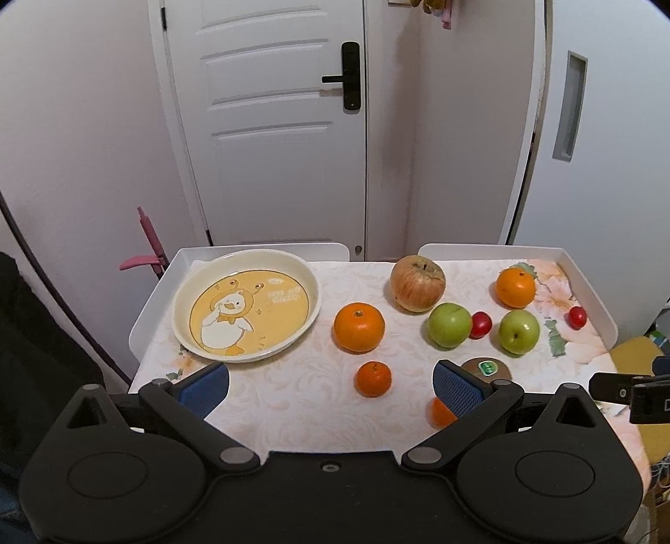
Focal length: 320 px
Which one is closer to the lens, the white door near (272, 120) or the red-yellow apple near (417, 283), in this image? red-yellow apple
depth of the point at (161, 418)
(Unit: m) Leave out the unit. 0.07
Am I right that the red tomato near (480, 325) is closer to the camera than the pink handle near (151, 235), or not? Yes.
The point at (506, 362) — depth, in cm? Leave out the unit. 33
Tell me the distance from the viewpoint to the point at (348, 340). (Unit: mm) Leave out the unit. 344
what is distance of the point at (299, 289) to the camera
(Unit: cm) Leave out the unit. 44
